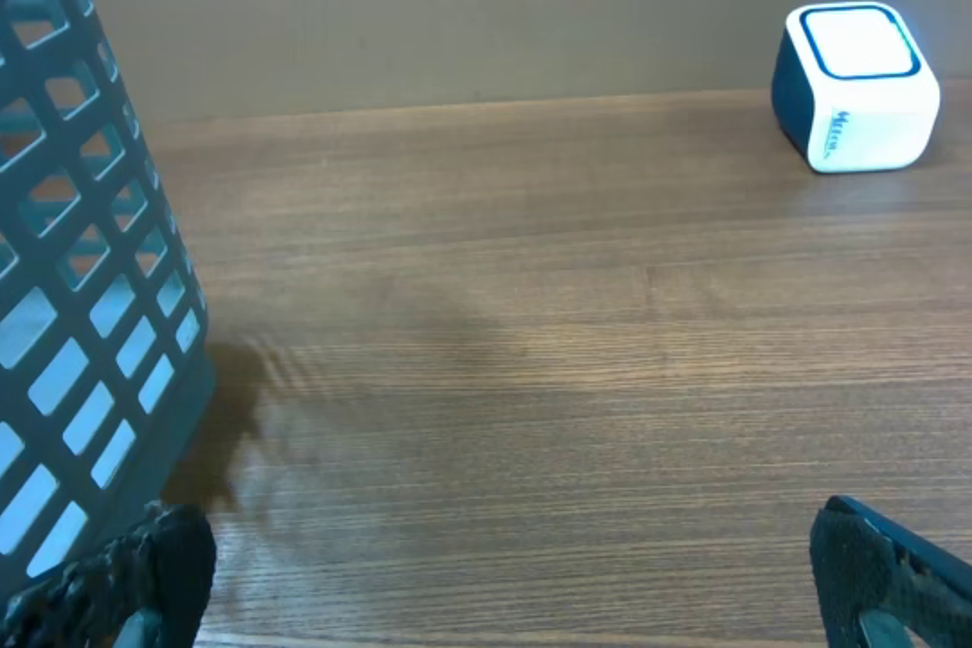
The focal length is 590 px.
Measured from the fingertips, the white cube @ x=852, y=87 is 17.6 inches away.
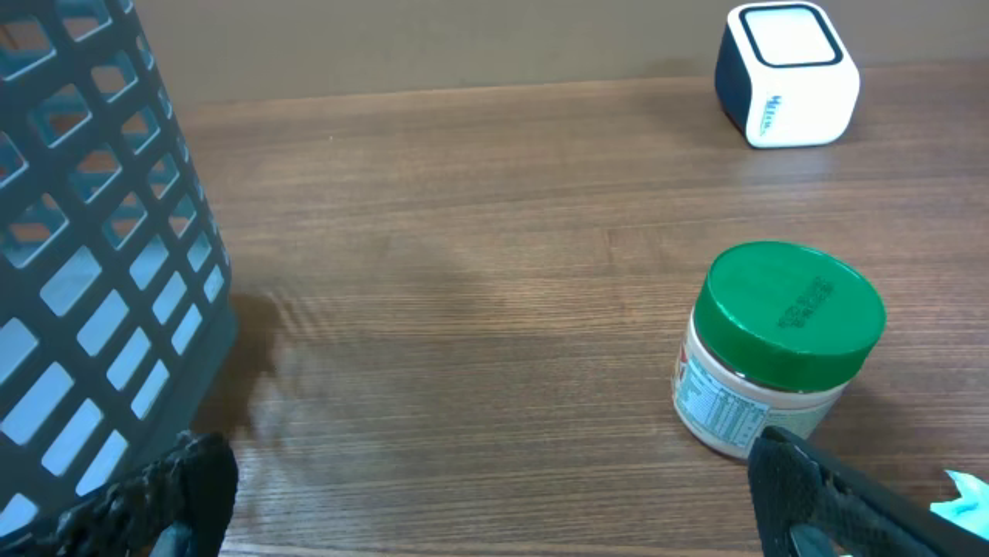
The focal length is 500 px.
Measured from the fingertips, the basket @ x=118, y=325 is 7.5 inches away.
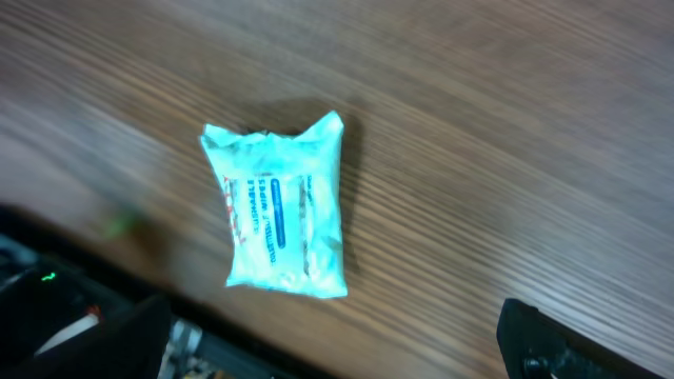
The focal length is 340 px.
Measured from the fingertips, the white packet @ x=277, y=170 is 4.0 inches away.
